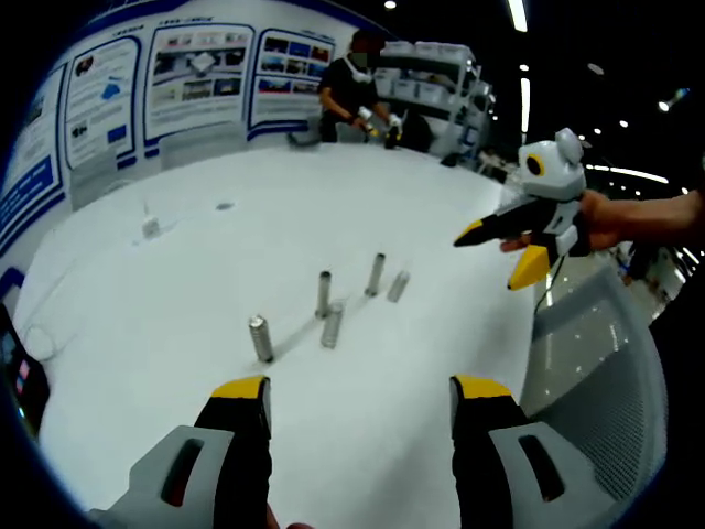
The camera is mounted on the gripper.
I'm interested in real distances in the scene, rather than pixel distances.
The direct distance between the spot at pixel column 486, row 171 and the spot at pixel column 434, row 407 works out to 574.5 centimetres.
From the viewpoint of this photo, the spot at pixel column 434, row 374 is 21.3 centimetres away.
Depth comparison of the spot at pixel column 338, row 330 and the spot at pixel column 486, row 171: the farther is the spot at pixel column 486, row 171.
